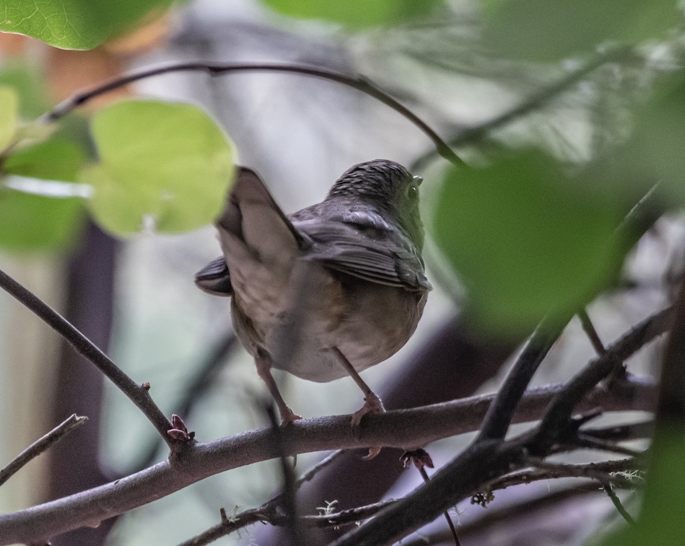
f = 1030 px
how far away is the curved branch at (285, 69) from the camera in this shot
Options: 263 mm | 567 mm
263 mm
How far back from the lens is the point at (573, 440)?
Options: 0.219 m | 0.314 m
0.219 m
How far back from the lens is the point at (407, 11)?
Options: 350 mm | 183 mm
183 mm
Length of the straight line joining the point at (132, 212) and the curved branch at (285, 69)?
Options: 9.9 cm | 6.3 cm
6.3 cm
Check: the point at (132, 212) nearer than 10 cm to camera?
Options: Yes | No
No
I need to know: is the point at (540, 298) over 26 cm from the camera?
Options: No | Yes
No
